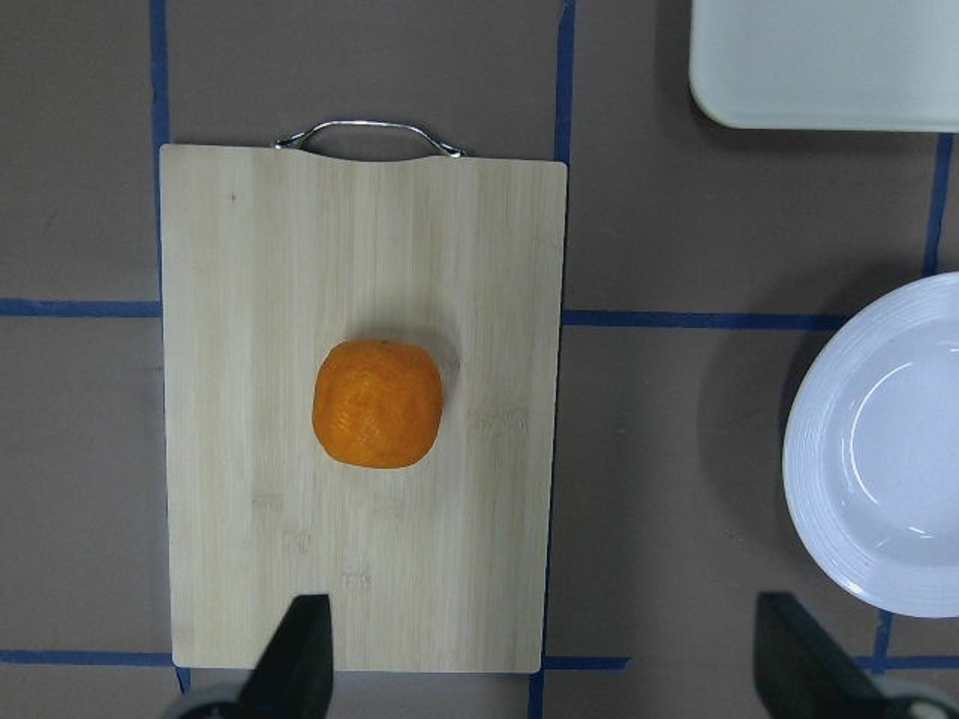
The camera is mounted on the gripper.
**Now find how far the light wooden cutting board at <297, 253> is from the orange at <378, 397>. Round it.**
12 cm

**What's the z-distance of the orange at <378, 397> from the camera? Round it.**
37 cm

**How far away does the light wooden cutting board at <297, 253> sit from the point where this was shot? Round it.**
43 cm

